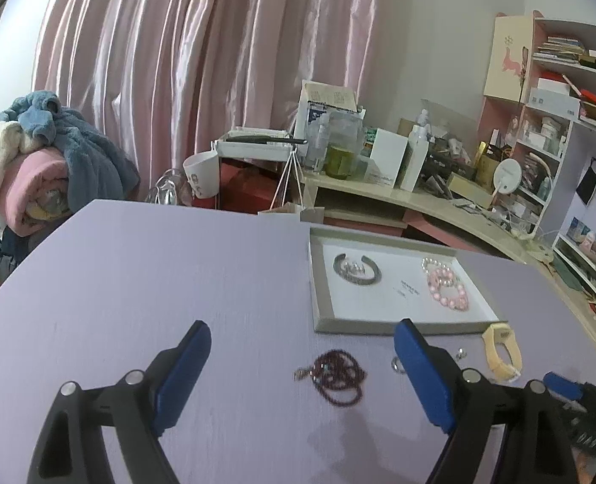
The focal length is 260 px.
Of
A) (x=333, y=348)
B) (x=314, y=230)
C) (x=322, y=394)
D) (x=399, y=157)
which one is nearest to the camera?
(x=322, y=394)

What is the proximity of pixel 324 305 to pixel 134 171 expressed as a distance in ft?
3.545

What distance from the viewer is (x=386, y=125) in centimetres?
105.8

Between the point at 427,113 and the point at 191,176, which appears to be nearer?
the point at 191,176

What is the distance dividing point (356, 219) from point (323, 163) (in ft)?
0.686

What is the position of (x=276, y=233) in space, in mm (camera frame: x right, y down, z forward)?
(-35, -14, 433)

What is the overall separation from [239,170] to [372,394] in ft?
2.497

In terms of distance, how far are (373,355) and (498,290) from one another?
1.149 ft

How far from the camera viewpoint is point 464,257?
0.490 m

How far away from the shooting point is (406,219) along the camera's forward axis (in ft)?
2.784

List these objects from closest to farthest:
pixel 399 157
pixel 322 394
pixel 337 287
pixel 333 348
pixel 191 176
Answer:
pixel 322 394 → pixel 333 348 → pixel 337 287 → pixel 191 176 → pixel 399 157

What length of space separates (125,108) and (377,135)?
3.340ft

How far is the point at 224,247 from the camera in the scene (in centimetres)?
37.3

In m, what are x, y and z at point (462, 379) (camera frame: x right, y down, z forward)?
(0.053, 0.044, 0.064)

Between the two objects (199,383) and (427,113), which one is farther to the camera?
(427,113)

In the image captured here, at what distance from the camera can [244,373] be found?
0.211 meters

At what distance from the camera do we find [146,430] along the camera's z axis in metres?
0.045

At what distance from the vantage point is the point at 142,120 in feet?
2.831

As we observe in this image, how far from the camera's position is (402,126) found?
41.16 inches

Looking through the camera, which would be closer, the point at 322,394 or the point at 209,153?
the point at 322,394

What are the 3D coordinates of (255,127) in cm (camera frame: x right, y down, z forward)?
(-16.7, -45.3, 95.2)

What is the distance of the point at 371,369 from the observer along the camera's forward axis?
233mm

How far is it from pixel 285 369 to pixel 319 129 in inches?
26.31
